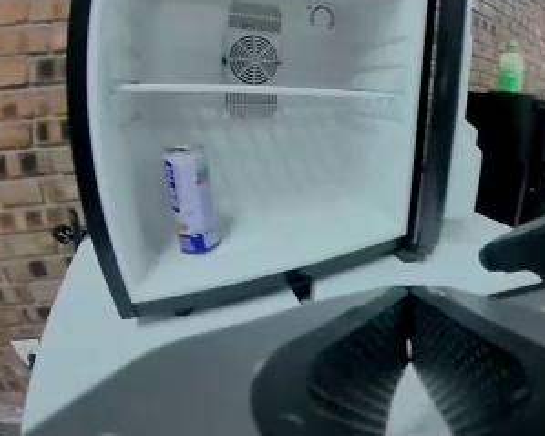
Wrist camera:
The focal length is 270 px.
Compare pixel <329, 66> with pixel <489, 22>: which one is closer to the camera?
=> pixel <329, 66>
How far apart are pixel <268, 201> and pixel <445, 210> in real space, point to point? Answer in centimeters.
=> 31.6
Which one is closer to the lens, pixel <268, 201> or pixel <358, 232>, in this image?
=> pixel <358, 232>
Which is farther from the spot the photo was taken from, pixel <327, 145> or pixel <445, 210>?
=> pixel <327, 145>
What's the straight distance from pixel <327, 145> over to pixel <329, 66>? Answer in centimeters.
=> 15.5
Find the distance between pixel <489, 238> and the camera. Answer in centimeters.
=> 43.2
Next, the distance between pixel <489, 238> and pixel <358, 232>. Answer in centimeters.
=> 28.5
